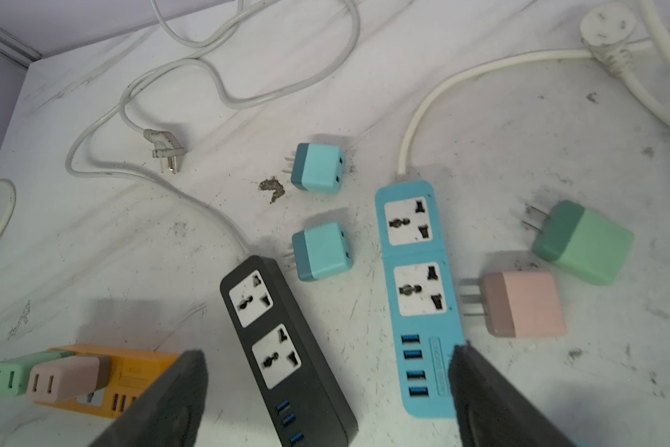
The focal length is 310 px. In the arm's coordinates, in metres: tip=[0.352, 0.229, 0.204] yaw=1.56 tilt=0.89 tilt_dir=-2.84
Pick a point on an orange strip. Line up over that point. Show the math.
Orange strip: pixel (127, 374)
Going straight down, the gripper lands at: (395, 331)
Gap right in the image ~ -0.250 m
Gap up in the image ~ -0.037 m
Image right, in the arm's axes = (cos(yaw), sin(yaw)) = (cos(1.56), sin(1.56)) = (0.011, 1.000)
Image up, in the arm's axes = (-sin(yaw), cos(yaw)) = (-1.000, 0.011)
Move = gap right * image right + gap up * image up = -0.250 * (0.011, 1.000) + (-0.037) * (-1.000, 0.011) = (0.034, -0.250) m
New position = tip + move = (0.352, 0.229) + (0.034, -0.250) = (0.386, -0.021) m
Distance to move = sqrt(0.034**2 + (-0.250)**2) = 0.252 m
Lined up before the move (within 0.02 m)? 0.252 >= 0.02, so no
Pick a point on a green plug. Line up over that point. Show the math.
Green plug: pixel (9, 378)
Going straight down, the gripper lands at: (395, 331)
Gap right in the image ~ -0.332 m
Gap up in the image ~ -0.038 m
Image right, in the arm's axes = (cos(yaw), sin(yaw)) = (cos(1.56), sin(1.56)) = (0.011, 1.000)
Image up, in the arm's axes = (-sin(yaw), cos(yaw)) = (-1.000, 0.011)
Move = gap right * image right + gap up * image up = -0.332 * (0.011, 1.000) + (-0.038) * (-1.000, 0.011) = (0.034, -0.332) m
New position = tip + move = (0.352, 0.229) + (0.034, -0.332) = (0.386, -0.103) m
Distance to move = sqrt(0.034**2 + (-0.332)**2) = 0.334 m
Lined up before the move (within 0.02 m)? 0.334 >= 0.02, so no
